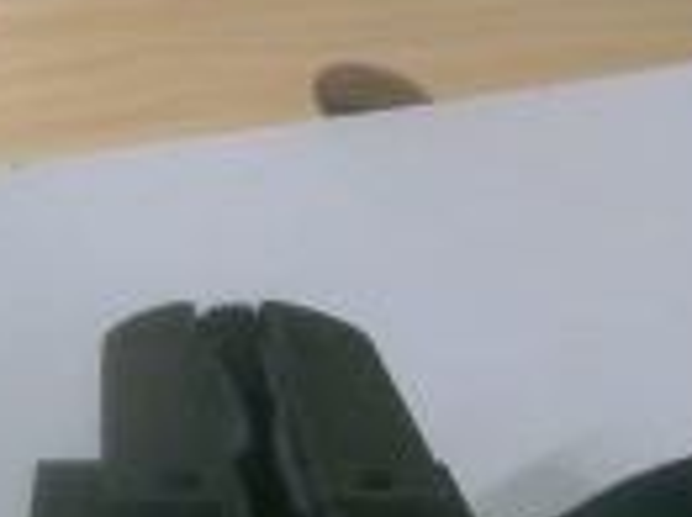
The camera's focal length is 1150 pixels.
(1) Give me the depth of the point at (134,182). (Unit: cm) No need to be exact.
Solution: 29 cm
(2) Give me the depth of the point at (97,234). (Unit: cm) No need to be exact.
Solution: 27 cm
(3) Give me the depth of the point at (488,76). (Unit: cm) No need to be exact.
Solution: 44 cm
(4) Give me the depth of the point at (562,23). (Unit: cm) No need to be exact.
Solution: 49 cm
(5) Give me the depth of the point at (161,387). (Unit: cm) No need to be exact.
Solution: 9 cm
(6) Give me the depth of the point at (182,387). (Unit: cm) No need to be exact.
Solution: 9 cm
